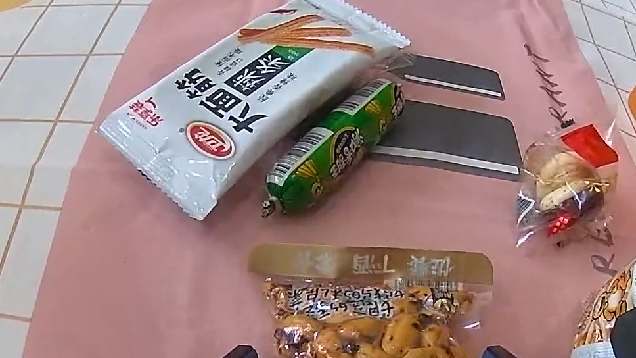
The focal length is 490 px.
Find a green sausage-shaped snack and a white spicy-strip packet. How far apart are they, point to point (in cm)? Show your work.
Green sausage-shaped snack: pixel (299, 181), depth ~ 17.9 cm
White spicy-strip packet: pixel (194, 131), depth ~ 17.2 cm
Gap in the image plane ~ 4.4 cm
Depth gap = 17.9 - 17.2 = 0.7 cm
Total distance = sqrt(gap in the image plane**2 + depth gap**2) = sqrt(4.4**2 + 0.7**2) = 4.5 cm
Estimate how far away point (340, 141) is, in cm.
19.1
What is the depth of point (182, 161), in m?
0.166
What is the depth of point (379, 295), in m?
0.165
